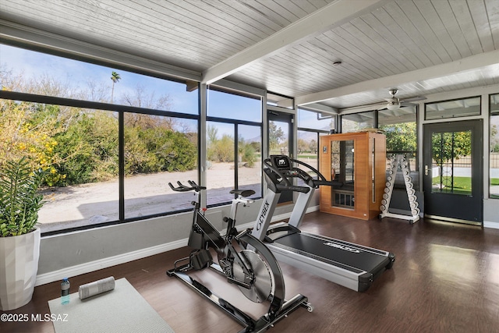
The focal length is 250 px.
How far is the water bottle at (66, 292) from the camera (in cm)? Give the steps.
Opposite edges: (65, 278), (65, 304)
Actual span ~ 26.2 cm
Span in pixels = 304 - 278 = 26 px
Depth = focal length * actual span / span in pixels = 250 * 26.2 / 26 = 251.9 cm
